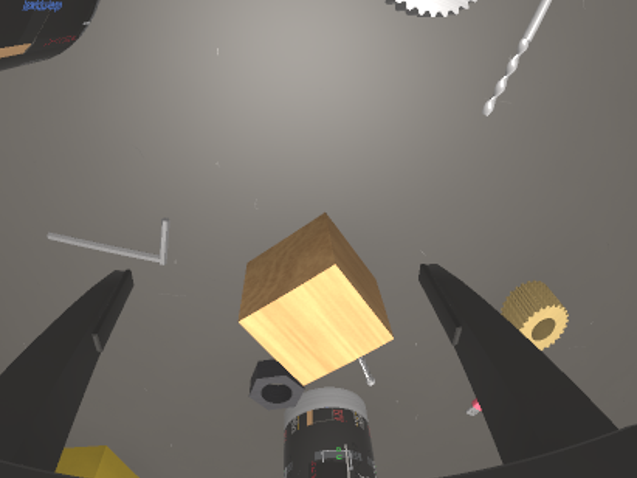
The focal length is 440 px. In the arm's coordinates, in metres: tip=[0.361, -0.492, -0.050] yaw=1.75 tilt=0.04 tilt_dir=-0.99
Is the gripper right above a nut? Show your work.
Nut: at (275, 391)
Where the gripper would land: (278, 216)
Error right in the picture ≈ -0.002 m
Error up in the picture ≈ -0.103 m
Picture right, in the arm's axes = (cos(yaw), sin(yaw)) = (cos(1.75), sin(1.75)) = (-0.178, 0.984)
Picture up, in the arm's axes = (-sin(yaw), cos(yaw)) = (-0.984, -0.178)
Move = error right × picture right + error up × picture up = -0.002 × (-0.178, 0.984) + (-0.103) × (-0.984, -0.178) = (0.102, 0.016) m
Target = tip + move = (0.361, -0.492) + (0.102, 0.016) = (0.463, -0.476) m
Length of the move = √(0.102² + 0.016²) = 0.103 m
Lined up (within 0.02 m)? 0.103 ≥ 0.02, so no
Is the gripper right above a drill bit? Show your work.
Drill bit: at (523, 44)
Where the gripper would land: (278, 216)
Error right in the picture ≈ 0.102 m
Error up in the picture ≈ 0.076 m
Picture right, in the arm's axes = (cos(yaw), sin(yaw)) = (cos(1.75), sin(1.75)) = (-0.178, 0.984)
Picture up, in the arm's axes = (-sin(yaw), cos(yaw)) = (-0.984, -0.178)
Move = error right × picture right + error up × picture up = 0.102 × (-0.178, 0.984) + 0.076 × (-0.984, -0.178) = (-0.093, 0.087) m
Target = tip + move = (0.361, -0.492) + (-0.093, 0.087) = (0.268, -0.405) m
Length of the move = √((-0.093)² + 0.087²) = 0.127 m
Lined up (within 0.02 m)? 0.127 ≥ 0.02, so no
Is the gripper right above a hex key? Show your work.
Hex key: at (120, 250)
Where the gripper would land: (278, 216)
Error right in the picture ≈ -0.073 m
Error up in the picture ≈ -0.016 m
Picture right, in the arm's axes = (cos(yaw), sin(yaw)) = (cos(1.75), sin(1.75)) = (-0.178, 0.984)
Picture up, in the arm's axes = (-sin(yaw), cos(yaw)) = (-0.984, -0.178)
Move = error right × picture right + error up × picture up = -0.073 × (-0.178, 0.984) + (-0.016) × (-0.984, -0.178) = (0.029, -0.069) m
Target = tip + move = (0.361, -0.492) + (0.029, -0.069) = (0.390, -0.561) m
Length of the move = √(0.029² + (-0.069)²) = 0.075 m
Lined up (within 0.02 m)? 0.075 ≥ 0.02, so no
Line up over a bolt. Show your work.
Bolt: at (366, 371)
Where the gripper would land: (278, 216)
Error right in the picture ≈ 0.046 m
Error up in the picture ≈ -0.091 m
Picture right, in the arm's axes = (cos(yaw), sin(yaw)) = (cos(1.75), sin(1.75)) = (-0.178, 0.984)
Picture up, in the arm's axes = (-sin(yaw), cos(yaw)) = (-0.984, -0.178)
Move = error right × picture right + error up × picture up = 0.046 × (-0.178, 0.984) + (-0.091) × (-0.984, -0.178) = (0.081, 0.061) m
Target = tip + move = (0.361, -0.492) + (0.081, 0.061) = (0.442, -0.431) m
Length of the move = √(0.081² + 0.061²) = 0.101 m
Lined up to begin with (within 0.02 m)? 0.101 ≥ 0.02, so no
